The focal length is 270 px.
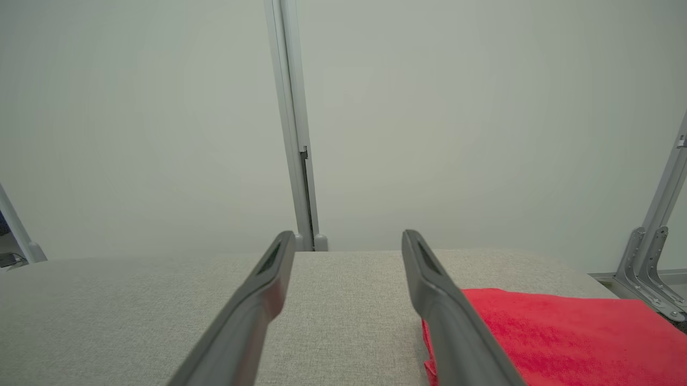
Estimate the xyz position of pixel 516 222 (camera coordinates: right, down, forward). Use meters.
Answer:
(0.493, 0.026, 0.745)

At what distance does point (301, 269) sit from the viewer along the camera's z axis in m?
0.407

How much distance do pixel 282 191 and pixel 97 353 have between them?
0.544 meters

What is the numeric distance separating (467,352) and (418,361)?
0.220m

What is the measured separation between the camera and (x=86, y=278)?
1.414ft

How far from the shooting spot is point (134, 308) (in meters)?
0.336

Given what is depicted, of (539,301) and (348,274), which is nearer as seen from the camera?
(539,301)

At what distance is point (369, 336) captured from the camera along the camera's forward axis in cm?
27.6

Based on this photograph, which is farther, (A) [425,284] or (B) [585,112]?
(B) [585,112]

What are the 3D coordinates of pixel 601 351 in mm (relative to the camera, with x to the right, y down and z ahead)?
(188, 100, 182)

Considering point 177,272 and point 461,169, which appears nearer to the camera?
point 177,272

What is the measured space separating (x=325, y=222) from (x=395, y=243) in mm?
219

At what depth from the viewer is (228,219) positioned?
805 mm

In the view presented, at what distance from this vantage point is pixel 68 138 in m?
0.742

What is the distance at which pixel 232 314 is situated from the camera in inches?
2.72

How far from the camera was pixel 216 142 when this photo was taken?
72.3 cm

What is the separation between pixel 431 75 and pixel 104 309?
754mm

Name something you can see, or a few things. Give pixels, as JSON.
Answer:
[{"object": "metal bracket", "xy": [652, 268]}]
